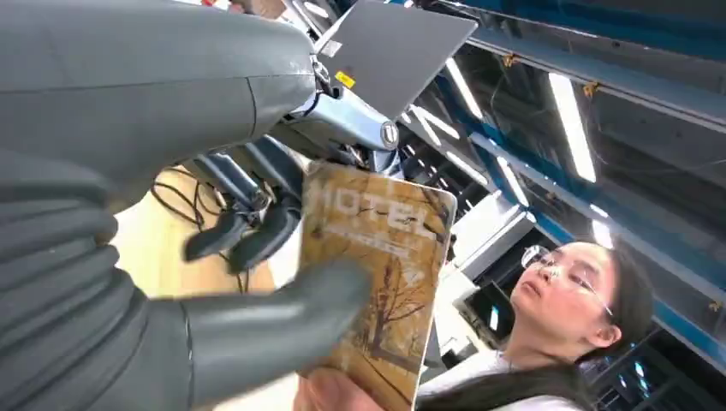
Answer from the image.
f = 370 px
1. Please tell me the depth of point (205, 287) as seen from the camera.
0.52 m
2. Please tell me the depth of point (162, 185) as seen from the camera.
0.63 m
